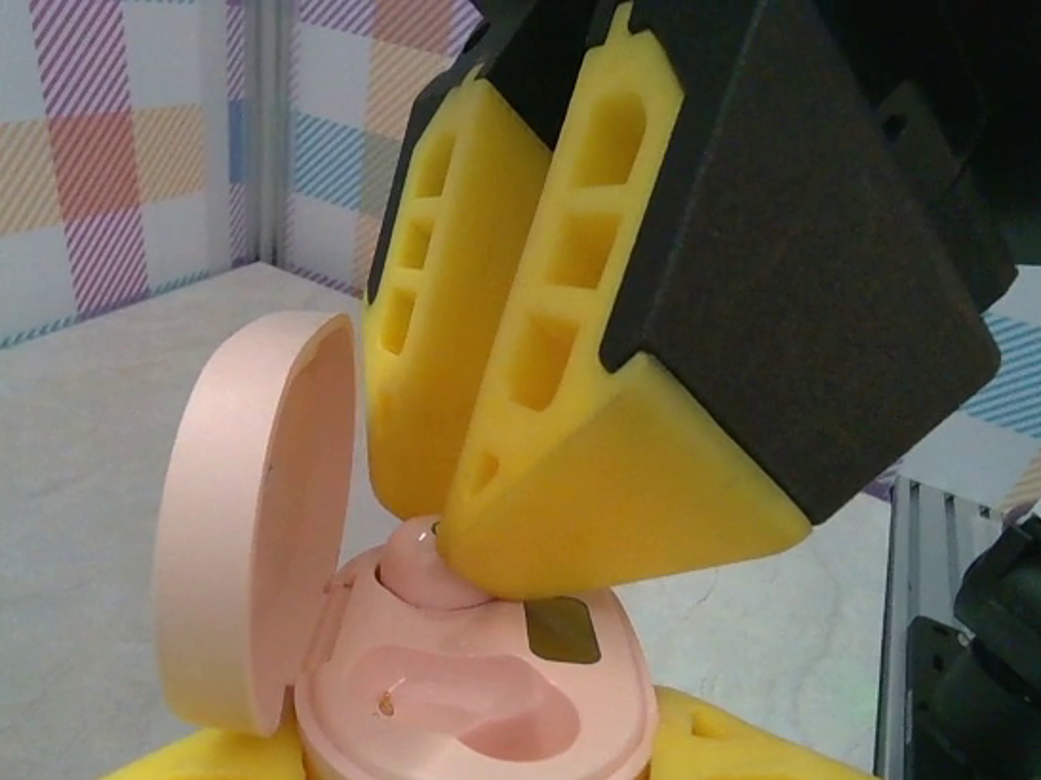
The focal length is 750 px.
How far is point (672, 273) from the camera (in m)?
0.063
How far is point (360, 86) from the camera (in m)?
0.778
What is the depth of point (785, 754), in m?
0.070
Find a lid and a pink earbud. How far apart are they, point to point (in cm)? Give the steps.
Lid: at (261, 457), depth ≈ 5.7 cm
Pink earbud: at (413, 571), depth ≈ 9.3 cm
Gap in the image plane ≈ 1.7 cm
Depth gap = 9.3 - 5.7 = 3.6 cm
Total distance = sqrt(gap in the image plane^2 + depth gap^2) = sqrt(1.7^2 + 3.6^2) = 4.0 cm
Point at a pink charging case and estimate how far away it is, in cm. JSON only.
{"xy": [476, 727], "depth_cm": 7.6}
